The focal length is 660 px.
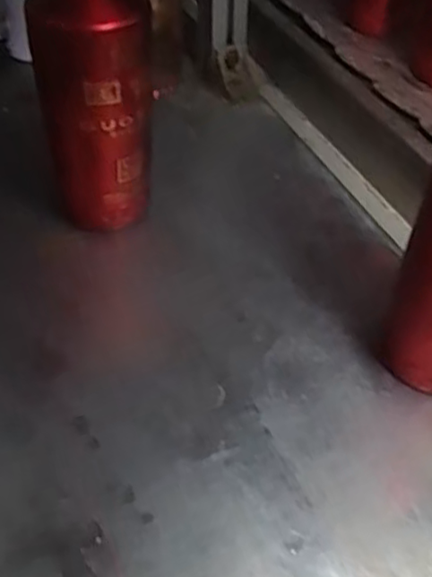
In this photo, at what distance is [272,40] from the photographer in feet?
2.515

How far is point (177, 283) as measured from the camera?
52.6 centimetres

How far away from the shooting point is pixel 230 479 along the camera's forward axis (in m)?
0.405

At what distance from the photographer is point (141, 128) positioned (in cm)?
48.2

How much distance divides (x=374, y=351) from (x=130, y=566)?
0.220 meters

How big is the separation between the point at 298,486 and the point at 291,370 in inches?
3.39

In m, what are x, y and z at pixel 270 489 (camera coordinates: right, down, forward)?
(0.033, 0.119, 0.403)

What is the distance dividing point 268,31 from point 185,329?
1.418 ft

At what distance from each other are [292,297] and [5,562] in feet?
0.865

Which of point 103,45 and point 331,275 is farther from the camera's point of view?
point 331,275

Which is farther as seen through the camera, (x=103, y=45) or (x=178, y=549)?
(x=103, y=45)

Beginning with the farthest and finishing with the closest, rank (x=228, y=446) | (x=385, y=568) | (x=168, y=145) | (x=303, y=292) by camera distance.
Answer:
(x=168, y=145), (x=303, y=292), (x=228, y=446), (x=385, y=568)

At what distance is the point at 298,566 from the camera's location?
0.373 metres

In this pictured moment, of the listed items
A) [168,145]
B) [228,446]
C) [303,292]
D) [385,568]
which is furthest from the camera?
[168,145]

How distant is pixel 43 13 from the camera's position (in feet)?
1.497

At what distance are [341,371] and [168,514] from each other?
15.7cm

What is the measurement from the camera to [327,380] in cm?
46.0

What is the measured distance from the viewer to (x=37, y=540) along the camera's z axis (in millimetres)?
374

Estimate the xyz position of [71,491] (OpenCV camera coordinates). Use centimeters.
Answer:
(-8.3, 11.6, 39.3)

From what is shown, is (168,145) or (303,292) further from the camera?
(168,145)

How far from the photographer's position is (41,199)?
55.9cm

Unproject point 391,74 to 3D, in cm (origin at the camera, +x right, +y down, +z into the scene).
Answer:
(19.9, -24.2, 73.0)

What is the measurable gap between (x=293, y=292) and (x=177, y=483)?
181mm
